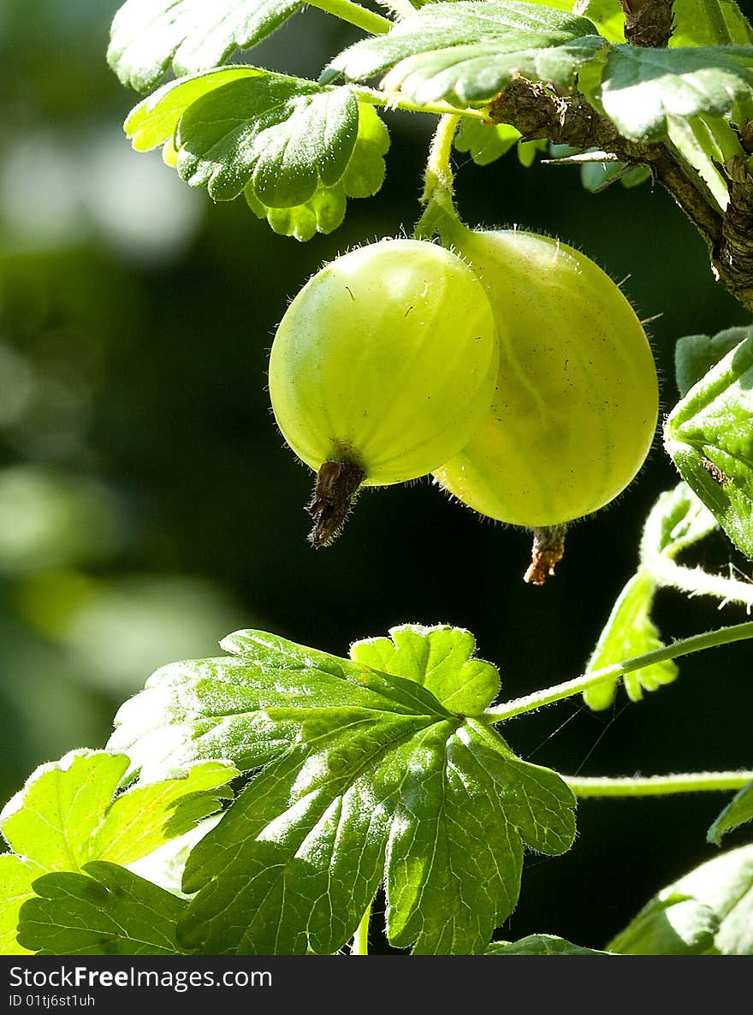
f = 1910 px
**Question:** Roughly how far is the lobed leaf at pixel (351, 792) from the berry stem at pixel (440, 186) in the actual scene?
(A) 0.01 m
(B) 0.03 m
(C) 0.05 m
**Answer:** (C) 0.05 m

